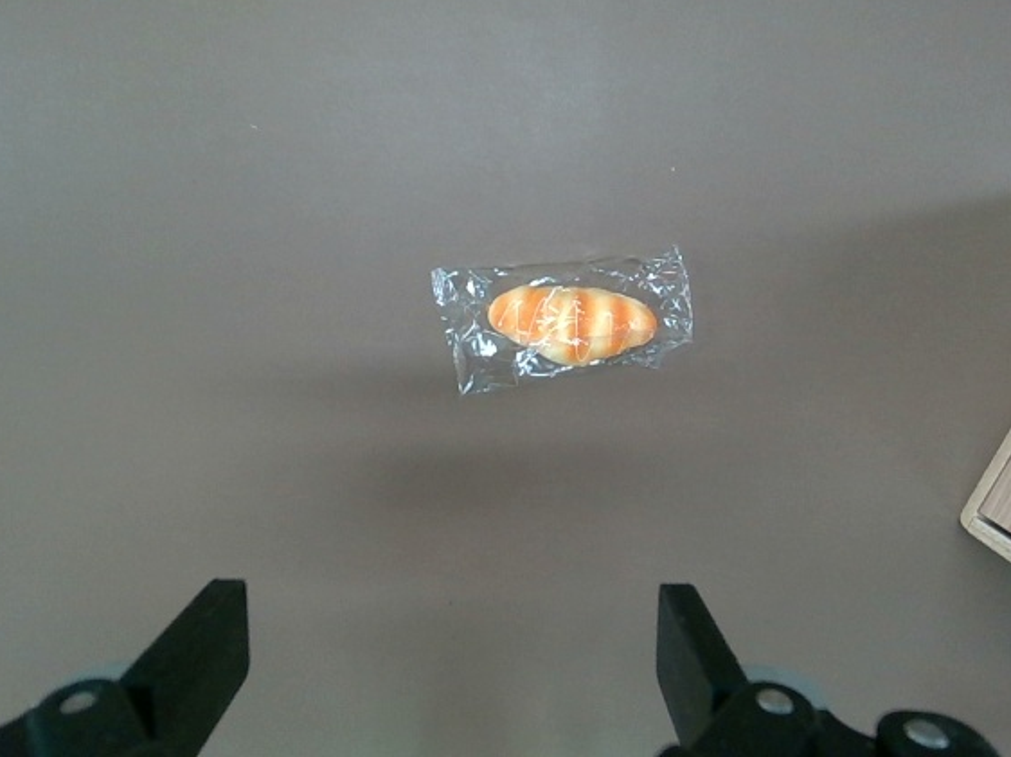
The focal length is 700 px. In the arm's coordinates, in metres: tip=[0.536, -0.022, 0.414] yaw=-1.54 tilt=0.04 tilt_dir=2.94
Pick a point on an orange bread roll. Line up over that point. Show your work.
Orange bread roll: pixel (576, 326)
Going straight down, the gripper lands at: (485, 301)
Gap right in the image ≈ 0.068 m
Gap up in the image ≈ -0.016 m
Image right, in the arm's axes = (cos(yaw), sin(yaw)) = (cos(-1.54), sin(-1.54)) = (0.031, -1.000)
Image up, in the arm's axes = (-sin(yaw), cos(yaw)) = (1.000, 0.031)
Move = gap right × image right + gap up × image up = 0.068 × (0.031, -1.000) + (-0.016) × (1.000, 0.031) = (-0.014, -0.068) m
Goal = tip + move = (0.536, -0.022) + (-0.014, -0.068) = (0.522, -0.090) m
Distance to move = √((-0.014)² + (-0.068)²) = 0.069 m
Lined up before the move (within 0.02 m)? 0.069 ≥ 0.02, so no
